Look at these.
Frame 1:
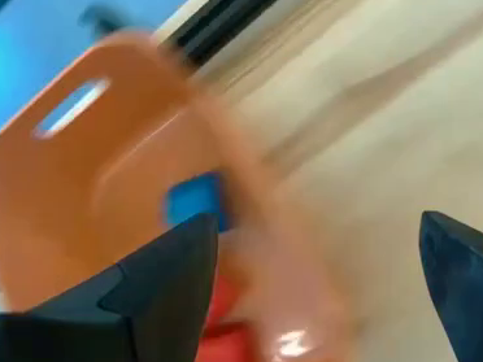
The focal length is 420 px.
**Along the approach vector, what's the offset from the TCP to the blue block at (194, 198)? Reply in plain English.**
128 mm in the pointing direction.

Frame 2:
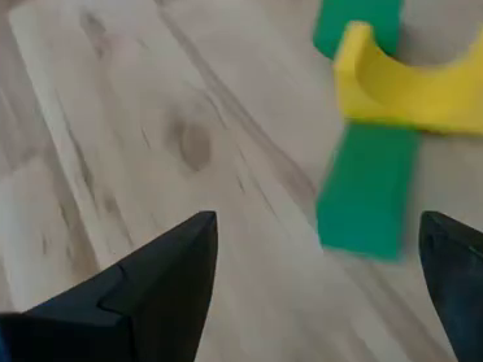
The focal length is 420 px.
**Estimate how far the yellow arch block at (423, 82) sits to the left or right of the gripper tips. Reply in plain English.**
It's 47 mm to the right.

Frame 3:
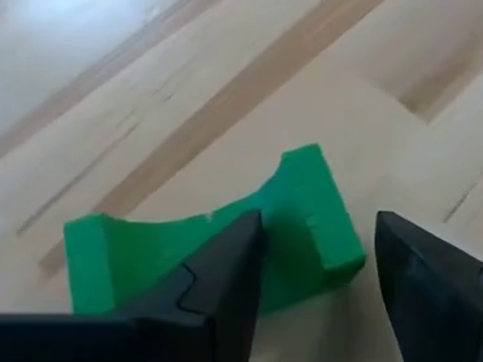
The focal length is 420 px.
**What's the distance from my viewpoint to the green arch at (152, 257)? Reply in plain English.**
98 mm or so.

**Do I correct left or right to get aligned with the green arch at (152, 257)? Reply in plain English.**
Left!

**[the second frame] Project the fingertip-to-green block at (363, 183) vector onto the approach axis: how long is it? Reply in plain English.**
Roughly 46 mm ahead of the tips.

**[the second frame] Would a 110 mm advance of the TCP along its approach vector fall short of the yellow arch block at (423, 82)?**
no

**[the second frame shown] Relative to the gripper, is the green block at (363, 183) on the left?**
no

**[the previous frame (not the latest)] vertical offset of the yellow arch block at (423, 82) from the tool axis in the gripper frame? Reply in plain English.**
Target offset 26 mm up.

